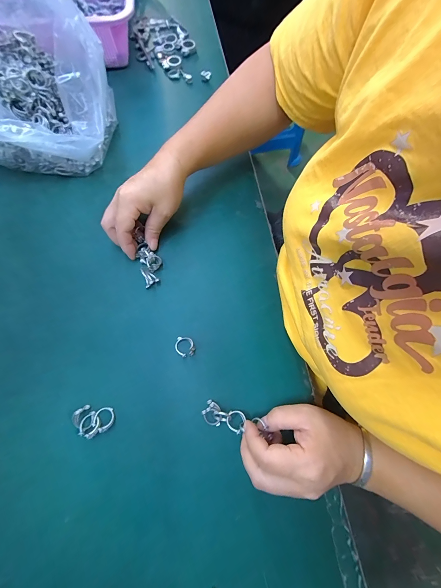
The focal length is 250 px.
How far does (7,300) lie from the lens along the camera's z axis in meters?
0.315

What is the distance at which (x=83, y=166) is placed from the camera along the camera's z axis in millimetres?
369

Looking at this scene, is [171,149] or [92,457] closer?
[92,457]

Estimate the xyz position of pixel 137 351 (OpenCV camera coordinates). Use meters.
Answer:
(-0.099, 0.069, 0.303)

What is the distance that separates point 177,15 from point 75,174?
0.399 meters

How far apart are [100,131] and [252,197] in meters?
0.219

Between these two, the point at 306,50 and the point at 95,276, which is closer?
the point at 306,50

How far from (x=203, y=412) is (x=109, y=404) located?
0.104 meters

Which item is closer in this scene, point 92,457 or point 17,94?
point 92,457

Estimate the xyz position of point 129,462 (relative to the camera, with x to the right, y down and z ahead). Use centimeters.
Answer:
(-9.5, 17.6, 26.5)

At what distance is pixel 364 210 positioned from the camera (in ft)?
0.577

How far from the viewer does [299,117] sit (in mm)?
286

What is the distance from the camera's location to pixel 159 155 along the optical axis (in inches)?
11.91

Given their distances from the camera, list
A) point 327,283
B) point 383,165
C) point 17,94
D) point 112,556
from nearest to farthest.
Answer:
point 383,165
point 327,283
point 112,556
point 17,94

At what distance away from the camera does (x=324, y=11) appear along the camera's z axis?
20.3 centimetres

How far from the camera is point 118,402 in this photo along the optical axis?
283mm

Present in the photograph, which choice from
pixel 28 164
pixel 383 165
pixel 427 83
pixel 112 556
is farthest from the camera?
pixel 28 164

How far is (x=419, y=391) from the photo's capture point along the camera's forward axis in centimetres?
13.9

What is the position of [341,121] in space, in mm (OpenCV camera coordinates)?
(93, -132, 195)

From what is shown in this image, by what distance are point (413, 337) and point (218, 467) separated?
229 millimetres

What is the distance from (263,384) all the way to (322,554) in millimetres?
164

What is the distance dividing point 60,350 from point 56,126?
0.306 metres

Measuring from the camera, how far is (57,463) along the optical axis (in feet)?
0.862
